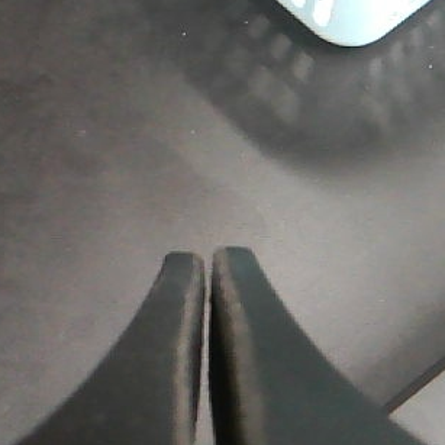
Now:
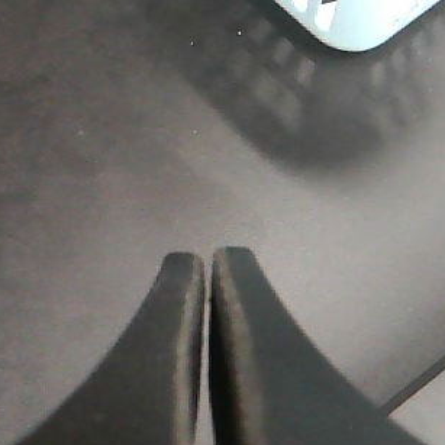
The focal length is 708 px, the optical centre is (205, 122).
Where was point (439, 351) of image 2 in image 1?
[441, 348]
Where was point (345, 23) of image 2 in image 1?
[343, 19]
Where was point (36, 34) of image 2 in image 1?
[36, 33]
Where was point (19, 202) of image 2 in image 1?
[20, 201]
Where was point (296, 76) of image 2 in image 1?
[295, 72]
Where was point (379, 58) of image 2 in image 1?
[377, 54]
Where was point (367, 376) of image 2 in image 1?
[368, 374]
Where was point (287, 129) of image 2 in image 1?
[287, 127]
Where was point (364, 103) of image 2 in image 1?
[364, 100]
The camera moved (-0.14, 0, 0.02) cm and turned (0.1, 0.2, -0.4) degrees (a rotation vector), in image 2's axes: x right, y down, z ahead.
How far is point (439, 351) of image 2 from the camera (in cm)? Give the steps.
Match in image 1: (441, 348)
Lens distortion: small
Without the rotation = (441, 348) rotated by (-0.1, -0.2, 0.4) degrees = (437, 351)
Shift in x = 437 − 439 = -2 px, too small to triangulate
Estimated depth ≈ 31.1 cm
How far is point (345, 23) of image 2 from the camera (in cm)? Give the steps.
Match in image 1: (343, 19)
Lens distortion: small
Without the rotation = (343, 19) rotated by (-0.1, -0.2, 0.4) degrees = (341, 21)
Shift in x = 341 − 345 = -4 px, too small to triangulate
Estimated depth ≈ 36.6 cm
